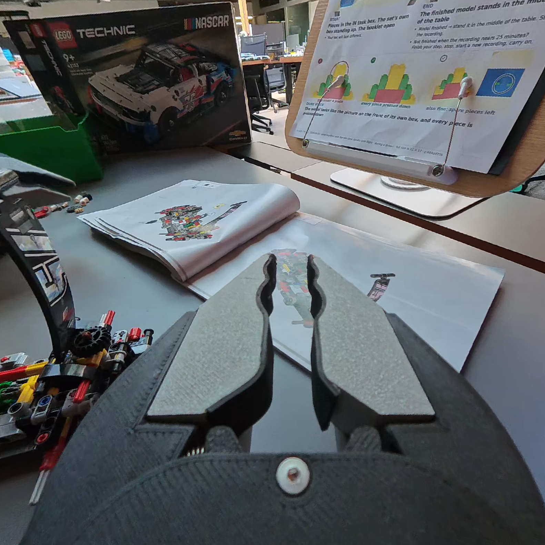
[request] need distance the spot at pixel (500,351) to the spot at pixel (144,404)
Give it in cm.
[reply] Somewhere around 23.4 cm.
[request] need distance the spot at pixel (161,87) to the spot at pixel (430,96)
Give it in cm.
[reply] Somewhere around 62.8 cm.
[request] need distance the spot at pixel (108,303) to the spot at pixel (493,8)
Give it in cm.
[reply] Somewhere around 46.8 cm.
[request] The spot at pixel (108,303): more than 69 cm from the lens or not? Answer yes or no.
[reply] no
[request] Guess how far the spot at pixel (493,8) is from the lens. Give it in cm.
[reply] I'd estimate 26.1 cm.
